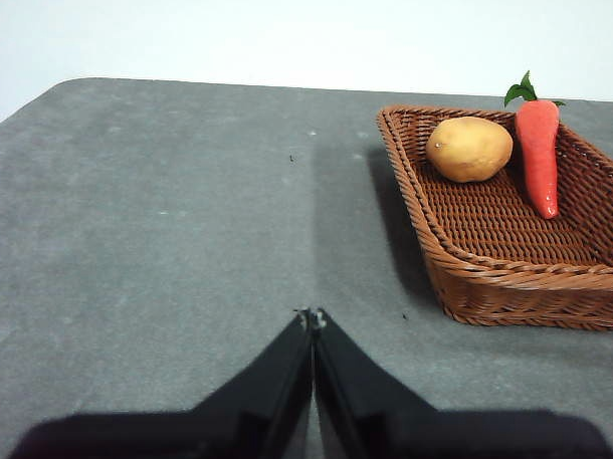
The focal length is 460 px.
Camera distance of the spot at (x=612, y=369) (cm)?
27.4

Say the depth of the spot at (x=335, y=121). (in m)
0.610

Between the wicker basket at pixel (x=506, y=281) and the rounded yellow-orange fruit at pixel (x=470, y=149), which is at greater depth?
rounded yellow-orange fruit

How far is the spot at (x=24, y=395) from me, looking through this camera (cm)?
23.6

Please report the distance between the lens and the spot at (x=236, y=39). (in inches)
27.0

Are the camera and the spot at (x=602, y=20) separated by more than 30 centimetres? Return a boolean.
True

